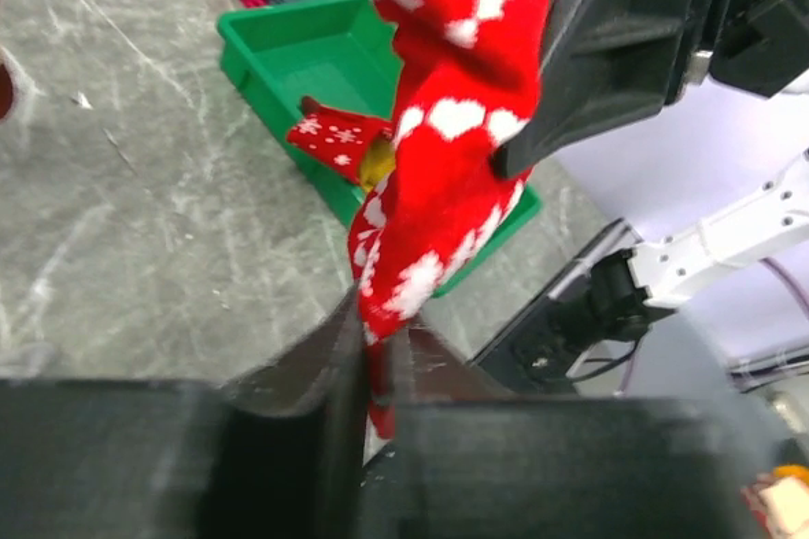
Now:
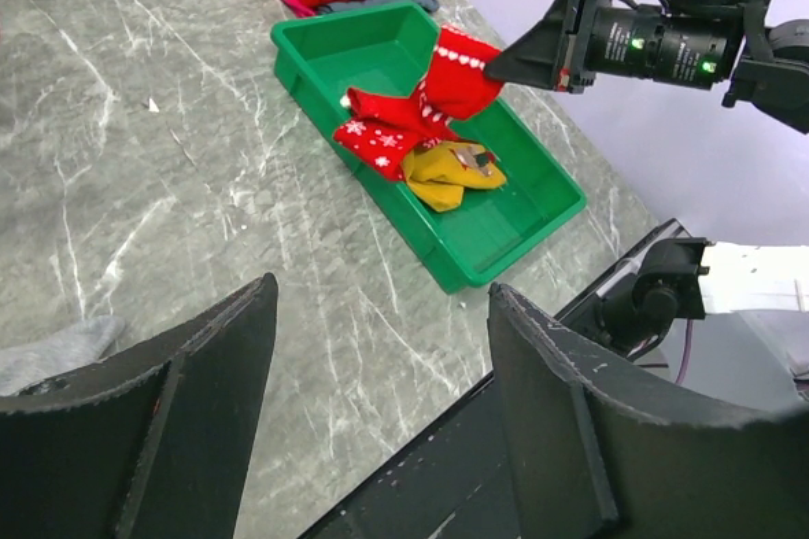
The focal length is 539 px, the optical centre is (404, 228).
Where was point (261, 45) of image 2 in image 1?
[205, 36]
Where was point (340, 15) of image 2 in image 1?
[291, 6]
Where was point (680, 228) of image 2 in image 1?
[627, 227]
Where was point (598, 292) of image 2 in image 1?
[551, 295]
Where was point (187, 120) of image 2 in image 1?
[123, 117]
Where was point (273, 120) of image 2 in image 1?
[219, 117]
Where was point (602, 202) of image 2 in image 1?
[554, 203]
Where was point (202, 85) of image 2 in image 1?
[139, 79]
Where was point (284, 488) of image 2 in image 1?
hidden
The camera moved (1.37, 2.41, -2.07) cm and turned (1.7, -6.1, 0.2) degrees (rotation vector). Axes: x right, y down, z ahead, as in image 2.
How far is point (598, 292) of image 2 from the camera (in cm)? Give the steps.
In image 1: (551, 295)
Lens distortion: small
Corrected for the turn = (551, 295) rotated by (-1.7, 6.1, -0.2) degrees = (616, 313)
Disparity in y = 313 − 292 = 21 px
Pixels from centre = 313 − 228 = 85 px
Depth = (focal length × move down − pixels from centre × move ahead) / disparity = (539 × 2.41 − 85 × (-2.07)) / 21 = (1298.99 − (-175.95)) / 21 = 1474.94 / 21 = 70.2 cm
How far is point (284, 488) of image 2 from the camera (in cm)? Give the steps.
In image 1: hidden, so can't triangulate
Estimated depth ≈ 42.1 cm
